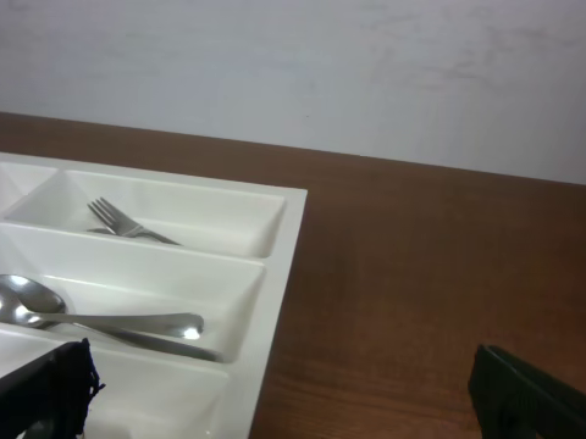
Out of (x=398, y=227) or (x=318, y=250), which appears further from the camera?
(x=398, y=227)

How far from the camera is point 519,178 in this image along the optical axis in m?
0.59

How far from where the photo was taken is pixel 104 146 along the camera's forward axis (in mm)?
620

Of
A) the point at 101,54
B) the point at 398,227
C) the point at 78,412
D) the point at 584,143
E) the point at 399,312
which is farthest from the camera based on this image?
the point at 101,54

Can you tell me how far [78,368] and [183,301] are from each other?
26.8 centimetres

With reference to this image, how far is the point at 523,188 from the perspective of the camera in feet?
1.86

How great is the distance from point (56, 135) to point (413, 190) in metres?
0.58

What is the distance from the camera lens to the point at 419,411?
0.904 feet

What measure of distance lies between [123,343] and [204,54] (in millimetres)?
441

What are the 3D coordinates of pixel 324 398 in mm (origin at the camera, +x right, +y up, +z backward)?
(22, -126, -280)

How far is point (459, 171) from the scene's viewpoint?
61.1cm

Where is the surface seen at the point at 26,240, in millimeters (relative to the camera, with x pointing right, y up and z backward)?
(-239, -19, -344)

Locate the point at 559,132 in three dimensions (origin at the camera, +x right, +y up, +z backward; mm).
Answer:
(366, 120, -552)

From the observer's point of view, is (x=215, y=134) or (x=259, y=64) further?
(x=215, y=134)

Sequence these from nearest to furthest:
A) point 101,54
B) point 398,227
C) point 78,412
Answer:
point 78,412 → point 398,227 → point 101,54

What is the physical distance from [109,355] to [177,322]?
3.00 inches

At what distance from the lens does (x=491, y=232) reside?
469 mm

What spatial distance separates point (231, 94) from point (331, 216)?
26.4 cm

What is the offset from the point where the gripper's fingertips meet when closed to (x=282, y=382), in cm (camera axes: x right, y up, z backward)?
(-0.4, -8.5, -19.4)

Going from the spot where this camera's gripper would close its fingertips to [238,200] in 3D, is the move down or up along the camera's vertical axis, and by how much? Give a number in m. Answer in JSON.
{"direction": "up", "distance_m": 0.054}

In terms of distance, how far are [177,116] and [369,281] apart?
0.43 meters

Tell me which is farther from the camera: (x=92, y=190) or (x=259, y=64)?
(x=259, y=64)

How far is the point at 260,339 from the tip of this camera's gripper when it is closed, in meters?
0.17

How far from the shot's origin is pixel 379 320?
1.133 ft

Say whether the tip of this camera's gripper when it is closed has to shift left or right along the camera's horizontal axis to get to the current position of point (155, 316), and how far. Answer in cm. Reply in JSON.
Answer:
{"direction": "left", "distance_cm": 10.6}

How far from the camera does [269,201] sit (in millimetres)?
410

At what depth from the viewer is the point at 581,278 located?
0.41m
